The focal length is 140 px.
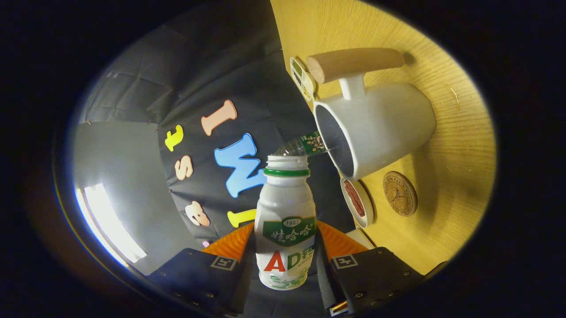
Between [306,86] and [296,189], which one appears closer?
[296,189]

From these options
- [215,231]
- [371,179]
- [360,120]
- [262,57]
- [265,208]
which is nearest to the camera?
[360,120]

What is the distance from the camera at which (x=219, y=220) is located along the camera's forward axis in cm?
85.6

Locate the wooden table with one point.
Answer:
(446,132)

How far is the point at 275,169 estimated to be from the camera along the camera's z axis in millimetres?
108

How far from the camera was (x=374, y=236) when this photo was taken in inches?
12.92

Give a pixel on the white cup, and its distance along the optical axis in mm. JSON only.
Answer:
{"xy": [380, 128], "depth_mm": 73}

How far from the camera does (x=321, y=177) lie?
0.723 m

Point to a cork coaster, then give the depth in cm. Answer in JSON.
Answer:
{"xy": [400, 193], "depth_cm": 16.0}

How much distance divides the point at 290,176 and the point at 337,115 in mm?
58

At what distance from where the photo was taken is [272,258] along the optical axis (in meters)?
0.097

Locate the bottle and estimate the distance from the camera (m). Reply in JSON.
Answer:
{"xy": [286, 225], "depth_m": 0.098}

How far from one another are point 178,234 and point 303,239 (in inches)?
65.53

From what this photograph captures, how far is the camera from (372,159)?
0.080 meters

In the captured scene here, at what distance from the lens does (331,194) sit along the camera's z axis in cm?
71.5

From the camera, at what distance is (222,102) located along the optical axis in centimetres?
82.8

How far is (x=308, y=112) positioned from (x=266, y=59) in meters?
0.544

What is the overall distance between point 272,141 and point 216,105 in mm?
518

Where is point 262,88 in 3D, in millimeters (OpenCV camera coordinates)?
(-152, -540, 779)

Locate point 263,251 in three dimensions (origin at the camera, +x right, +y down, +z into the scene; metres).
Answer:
(-0.020, 0.084, 0.101)

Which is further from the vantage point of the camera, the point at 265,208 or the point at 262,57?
the point at 262,57
